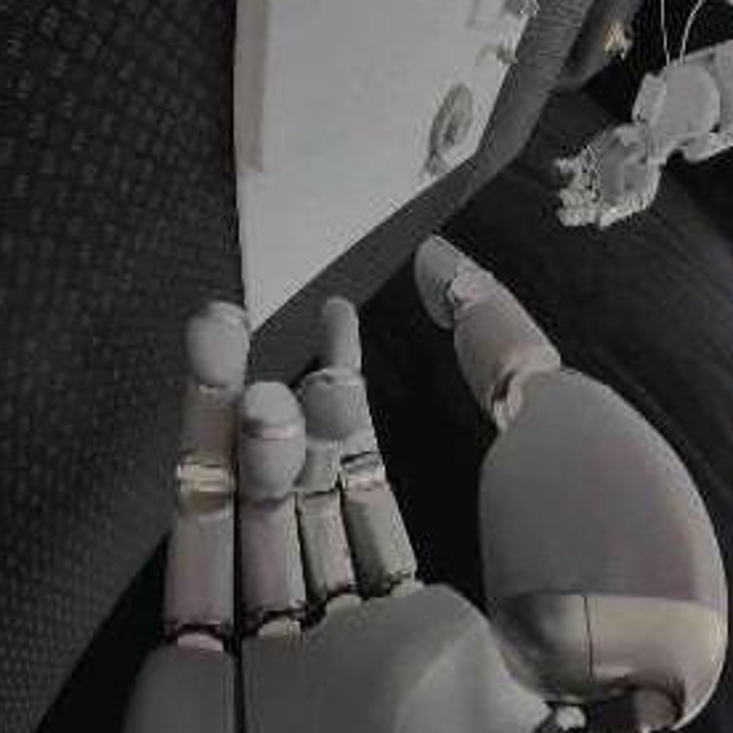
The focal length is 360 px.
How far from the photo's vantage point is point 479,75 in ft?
1.045

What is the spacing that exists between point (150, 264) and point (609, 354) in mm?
1265

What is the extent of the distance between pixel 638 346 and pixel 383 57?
1.312 m

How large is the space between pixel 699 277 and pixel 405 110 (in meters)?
2.041

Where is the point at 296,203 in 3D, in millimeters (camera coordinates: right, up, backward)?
(-47, 84, -222)

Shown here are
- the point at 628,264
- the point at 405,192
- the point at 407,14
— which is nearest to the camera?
the point at 407,14

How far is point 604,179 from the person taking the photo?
0.387 meters

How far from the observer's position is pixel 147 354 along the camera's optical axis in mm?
187

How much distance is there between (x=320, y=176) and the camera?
22.4 cm

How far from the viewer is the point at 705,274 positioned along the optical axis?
1.355m

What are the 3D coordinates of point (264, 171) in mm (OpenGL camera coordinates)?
(-53, 78, -168)

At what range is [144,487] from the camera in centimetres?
24.1

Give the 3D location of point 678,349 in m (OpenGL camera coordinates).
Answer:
(1.248, 0.070, -1.078)

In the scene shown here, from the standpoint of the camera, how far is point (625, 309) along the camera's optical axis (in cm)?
112.7

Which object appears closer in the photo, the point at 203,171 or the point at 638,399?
the point at 203,171

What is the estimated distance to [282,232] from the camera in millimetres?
229

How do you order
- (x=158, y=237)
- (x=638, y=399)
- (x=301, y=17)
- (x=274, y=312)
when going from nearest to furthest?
(x=301, y=17) → (x=158, y=237) → (x=274, y=312) → (x=638, y=399)

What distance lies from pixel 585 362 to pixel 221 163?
1.140 meters

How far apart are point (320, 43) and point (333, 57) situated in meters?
0.015

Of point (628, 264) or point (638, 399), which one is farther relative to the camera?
point (628, 264)

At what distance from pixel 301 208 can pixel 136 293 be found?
0.115 metres

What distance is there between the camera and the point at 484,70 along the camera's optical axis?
32.2cm

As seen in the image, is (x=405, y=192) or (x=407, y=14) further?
(x=405, y=192)
